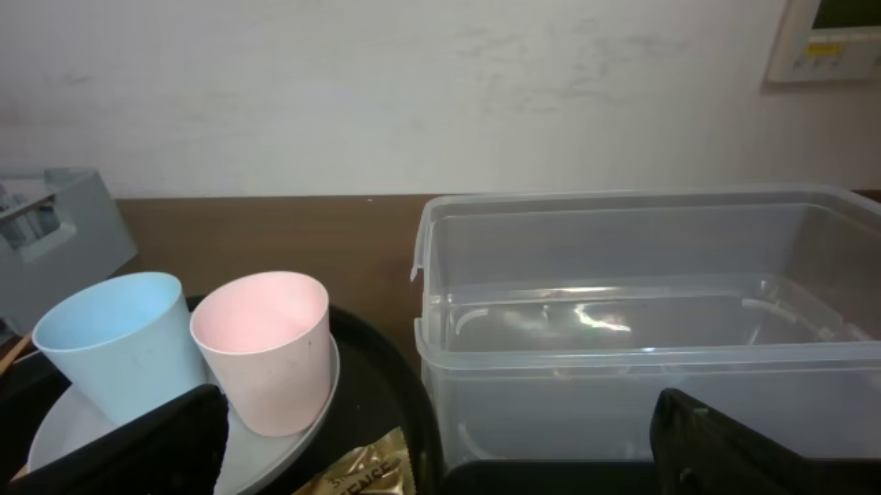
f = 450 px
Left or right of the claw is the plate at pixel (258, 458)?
Left
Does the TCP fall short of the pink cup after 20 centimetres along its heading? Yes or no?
No
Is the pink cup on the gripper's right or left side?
Left
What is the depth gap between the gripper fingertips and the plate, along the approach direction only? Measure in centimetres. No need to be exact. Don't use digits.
Twelve centimetres
